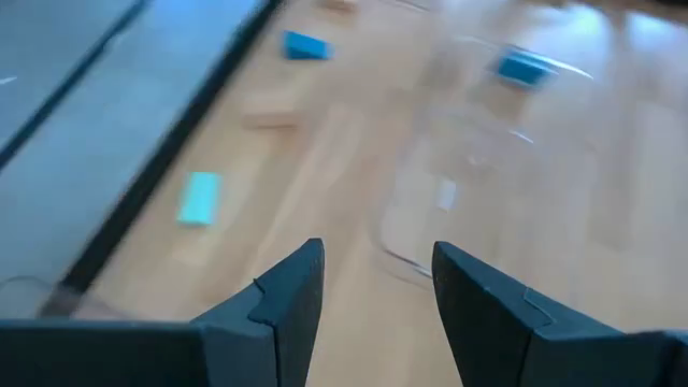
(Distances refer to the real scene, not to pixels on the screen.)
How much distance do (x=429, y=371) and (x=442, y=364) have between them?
0.047ft

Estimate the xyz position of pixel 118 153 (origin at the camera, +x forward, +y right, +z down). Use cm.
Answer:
(42.7, -28.2, -5.5)

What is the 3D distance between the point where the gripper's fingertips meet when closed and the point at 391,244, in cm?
28.2

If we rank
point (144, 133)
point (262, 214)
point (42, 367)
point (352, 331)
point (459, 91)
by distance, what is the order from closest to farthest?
point (42, 367)
point (352, 331)
point (262, 214)
point (144, 133)
point (459, 91)

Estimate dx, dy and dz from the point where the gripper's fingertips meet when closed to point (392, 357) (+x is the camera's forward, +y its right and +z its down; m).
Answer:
(0.230, 0.035, 0.138)

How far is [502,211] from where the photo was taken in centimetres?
40.3

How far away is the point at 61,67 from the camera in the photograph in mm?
491

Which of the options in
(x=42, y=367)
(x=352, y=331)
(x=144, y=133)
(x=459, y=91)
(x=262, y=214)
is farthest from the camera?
(x=459, y=91)

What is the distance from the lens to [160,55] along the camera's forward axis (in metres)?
0.500

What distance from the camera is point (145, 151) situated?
425 mm

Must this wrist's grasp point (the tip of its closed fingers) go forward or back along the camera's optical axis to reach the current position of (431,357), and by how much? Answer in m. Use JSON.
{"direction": "forward", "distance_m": 0.230}

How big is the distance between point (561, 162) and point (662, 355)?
18.27 inches

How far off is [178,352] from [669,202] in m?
0.547

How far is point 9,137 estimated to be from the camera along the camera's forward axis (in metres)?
0.440

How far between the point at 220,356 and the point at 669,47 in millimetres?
730

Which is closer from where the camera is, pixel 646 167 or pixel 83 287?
pixel 83 287

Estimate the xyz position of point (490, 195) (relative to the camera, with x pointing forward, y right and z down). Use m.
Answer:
(0.412, 0.171, -0.003)

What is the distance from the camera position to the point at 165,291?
36.3cm

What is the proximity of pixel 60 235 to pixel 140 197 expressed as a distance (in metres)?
0.090

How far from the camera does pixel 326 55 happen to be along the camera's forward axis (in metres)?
0.501

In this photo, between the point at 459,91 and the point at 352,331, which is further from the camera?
the point at 459,91

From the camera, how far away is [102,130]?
0.443 meters

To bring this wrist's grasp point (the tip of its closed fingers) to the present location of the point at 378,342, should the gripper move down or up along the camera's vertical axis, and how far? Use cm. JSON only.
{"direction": "down", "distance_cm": 12.5}

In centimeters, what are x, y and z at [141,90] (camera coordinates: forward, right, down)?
(47.3, -28.1, -14.6)

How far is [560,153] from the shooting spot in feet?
1.434

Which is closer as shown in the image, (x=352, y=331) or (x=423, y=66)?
(x=352, y=331)

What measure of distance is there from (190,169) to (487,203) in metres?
0.357
